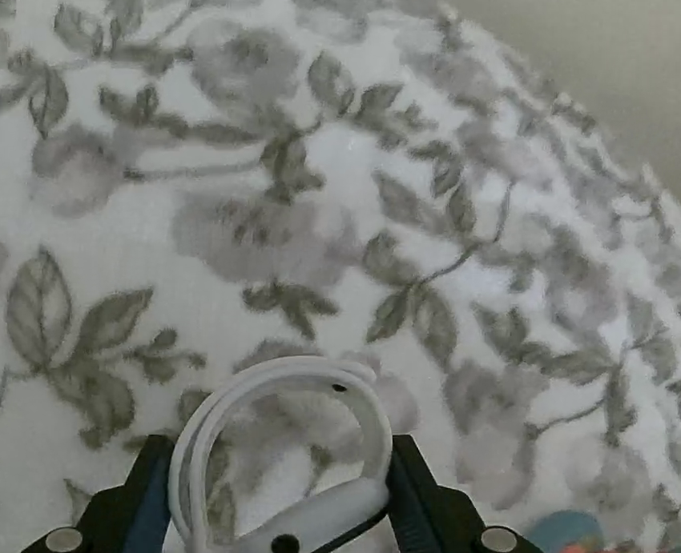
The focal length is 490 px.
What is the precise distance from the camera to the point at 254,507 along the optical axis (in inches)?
5.88

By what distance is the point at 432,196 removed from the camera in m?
0.240

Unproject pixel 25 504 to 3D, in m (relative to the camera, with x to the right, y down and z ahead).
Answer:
(-0.100, 0.073, 0.122)

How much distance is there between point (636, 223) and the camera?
1.016 feet

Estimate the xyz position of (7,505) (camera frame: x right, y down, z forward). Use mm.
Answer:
(-106, 73, 119)

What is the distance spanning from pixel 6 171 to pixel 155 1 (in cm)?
15.0

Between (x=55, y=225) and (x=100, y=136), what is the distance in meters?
0.051

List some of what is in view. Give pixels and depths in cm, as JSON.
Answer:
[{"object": "grey-floral blanket", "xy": [22, 187], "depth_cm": 16.9}, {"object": "white smartwatch", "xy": [301, 475], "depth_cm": 16.0}]

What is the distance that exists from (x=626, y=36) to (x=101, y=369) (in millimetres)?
433

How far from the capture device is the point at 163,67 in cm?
22.5

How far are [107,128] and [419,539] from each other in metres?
0.203

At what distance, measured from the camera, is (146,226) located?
0.583 feet

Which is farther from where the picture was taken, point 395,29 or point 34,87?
point 395,29

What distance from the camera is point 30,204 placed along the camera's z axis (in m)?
0.168

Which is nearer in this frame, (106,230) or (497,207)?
(106,230)

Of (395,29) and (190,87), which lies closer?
(190,87)

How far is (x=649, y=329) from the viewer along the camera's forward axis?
24.6 centimetres

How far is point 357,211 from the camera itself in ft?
0.720
